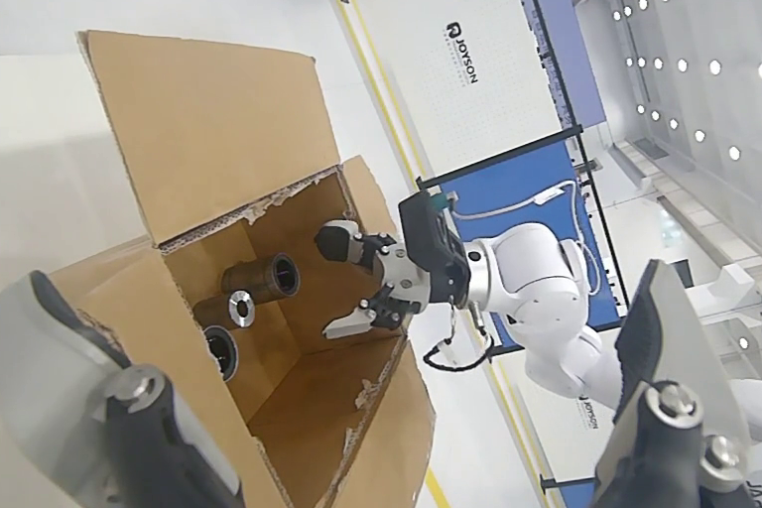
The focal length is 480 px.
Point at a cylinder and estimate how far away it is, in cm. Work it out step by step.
Position in the image: (271, 278)
Edge pixels: (223, 291), (298, 272)
Size in pixels = √((298 - 223)² + (291 - 272)²) = 77 px
Real size ≈ 8.4 cm
Distance = focal length × real size / size in pixels = 480 × 8.4 / 77 = 52.4 cm
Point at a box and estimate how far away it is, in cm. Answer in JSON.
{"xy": [222, 132], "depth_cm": 33.2}
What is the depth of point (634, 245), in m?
7.124
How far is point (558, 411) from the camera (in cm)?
383.4
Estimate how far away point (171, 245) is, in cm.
28.2
